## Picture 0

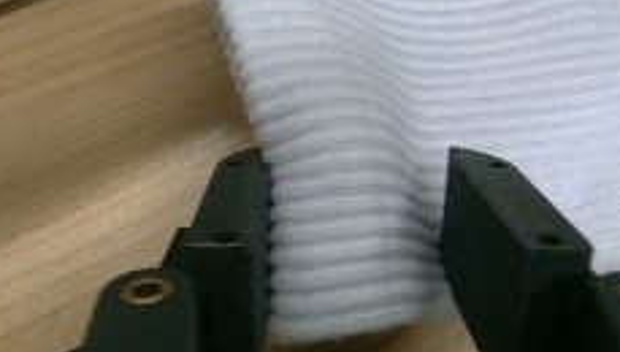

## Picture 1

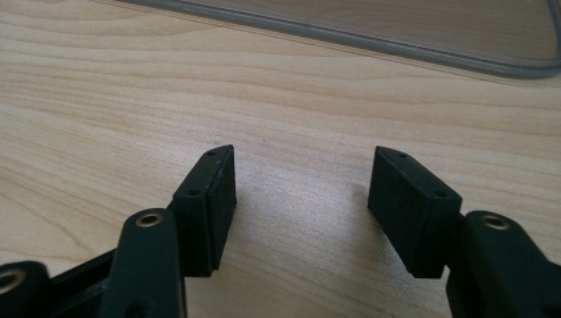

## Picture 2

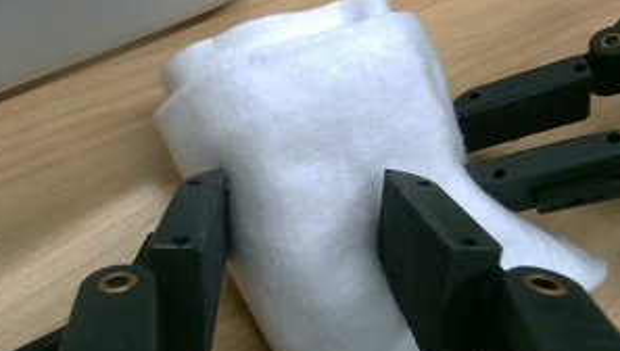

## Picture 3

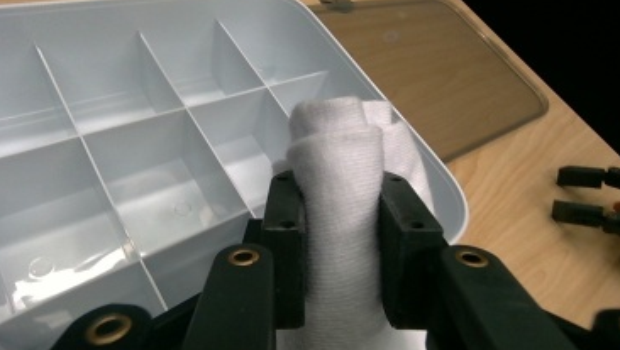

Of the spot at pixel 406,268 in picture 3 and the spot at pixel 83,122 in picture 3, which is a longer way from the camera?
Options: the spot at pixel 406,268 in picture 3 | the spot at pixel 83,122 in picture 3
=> the spot at pixel 83,122 in picture 3
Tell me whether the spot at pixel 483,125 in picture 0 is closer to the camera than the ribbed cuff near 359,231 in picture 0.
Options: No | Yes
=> No
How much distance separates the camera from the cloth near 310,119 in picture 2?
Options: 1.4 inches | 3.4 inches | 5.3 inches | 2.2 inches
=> 5.3 inches
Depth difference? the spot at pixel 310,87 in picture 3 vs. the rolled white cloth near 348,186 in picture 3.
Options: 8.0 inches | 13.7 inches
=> 8.0 inches
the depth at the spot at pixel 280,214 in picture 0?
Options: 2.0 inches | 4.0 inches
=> 4.0 inches
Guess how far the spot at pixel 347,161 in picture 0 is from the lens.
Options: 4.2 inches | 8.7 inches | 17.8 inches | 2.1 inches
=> 4.2 inches
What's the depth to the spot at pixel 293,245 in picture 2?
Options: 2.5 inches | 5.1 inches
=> 5.1 inches
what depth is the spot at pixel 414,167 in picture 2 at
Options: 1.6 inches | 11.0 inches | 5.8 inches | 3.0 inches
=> 5.8 inches
